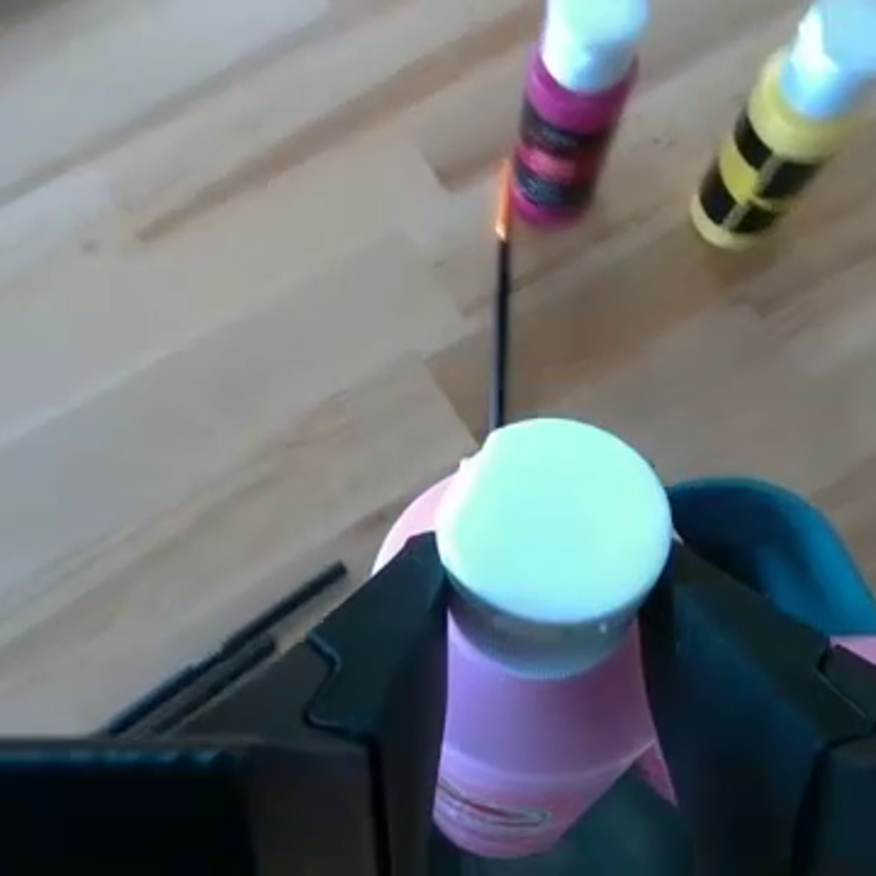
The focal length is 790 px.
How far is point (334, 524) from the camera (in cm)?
27.9
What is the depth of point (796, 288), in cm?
30.5
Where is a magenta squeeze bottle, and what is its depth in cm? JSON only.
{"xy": [563, 108], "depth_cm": 24.0}
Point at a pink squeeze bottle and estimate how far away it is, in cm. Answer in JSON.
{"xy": [521, 706], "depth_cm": 11.1}
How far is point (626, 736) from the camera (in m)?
0.116
